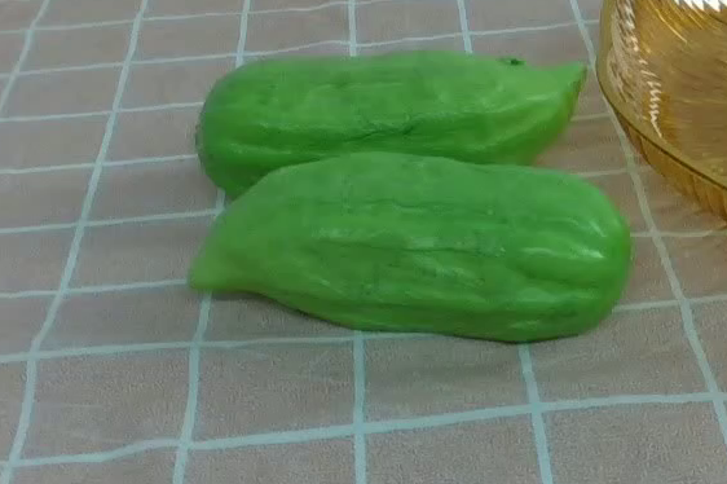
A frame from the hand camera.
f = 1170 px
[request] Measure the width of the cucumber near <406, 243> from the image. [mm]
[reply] About 49 millimeters
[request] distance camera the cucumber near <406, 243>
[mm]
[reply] About 316 millimeters
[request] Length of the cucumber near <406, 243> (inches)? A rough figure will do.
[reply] About 5 inches
